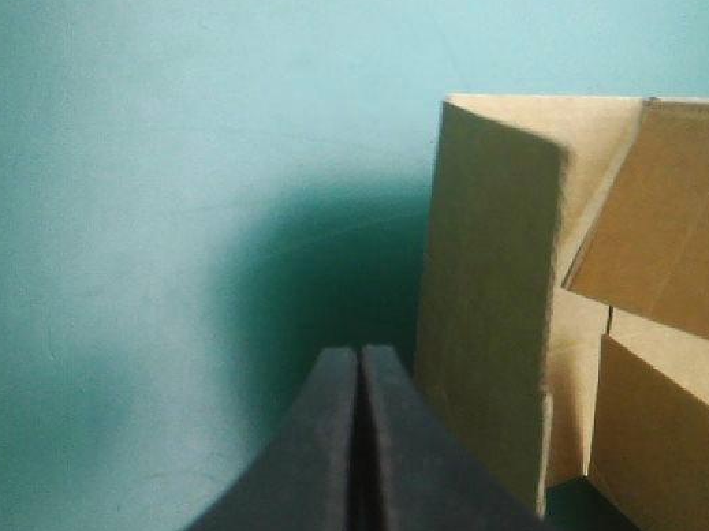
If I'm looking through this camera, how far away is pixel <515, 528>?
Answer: 6.8cm
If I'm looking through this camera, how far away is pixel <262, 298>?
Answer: 26.9cm
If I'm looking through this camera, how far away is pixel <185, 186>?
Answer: 26.0cm
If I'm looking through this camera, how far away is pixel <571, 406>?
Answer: 30.8cm
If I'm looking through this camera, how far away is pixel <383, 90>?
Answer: 30.6cm
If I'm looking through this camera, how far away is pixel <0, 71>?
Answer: 23.6cm
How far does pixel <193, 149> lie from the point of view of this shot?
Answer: 26.3cm
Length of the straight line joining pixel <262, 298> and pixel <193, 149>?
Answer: 6.5cm
